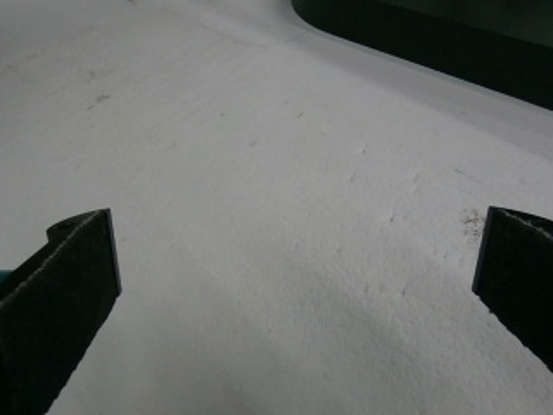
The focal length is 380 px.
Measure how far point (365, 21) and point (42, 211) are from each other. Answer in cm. 21.6
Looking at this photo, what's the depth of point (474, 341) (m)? 0.130
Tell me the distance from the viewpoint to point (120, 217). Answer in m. 0.173
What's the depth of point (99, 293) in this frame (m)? 0.081
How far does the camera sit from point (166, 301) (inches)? 5.7
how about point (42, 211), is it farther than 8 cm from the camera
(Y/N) Y
